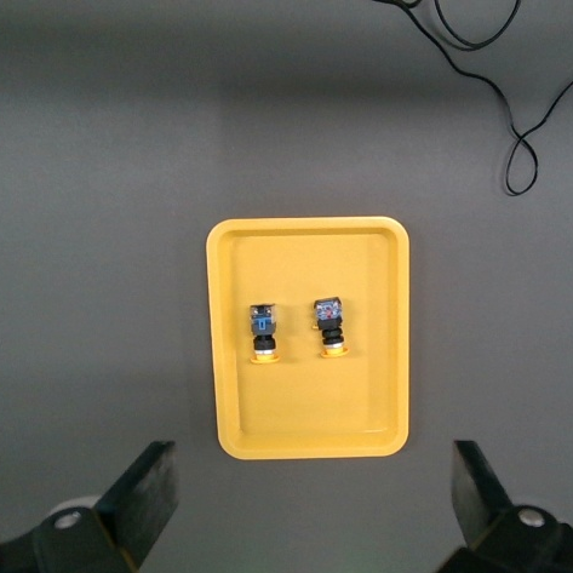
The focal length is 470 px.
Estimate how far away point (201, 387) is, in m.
0.674
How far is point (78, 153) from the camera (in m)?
0.625
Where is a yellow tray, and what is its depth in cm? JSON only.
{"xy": [307, 405], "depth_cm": 67.6}
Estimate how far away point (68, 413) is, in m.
0.678
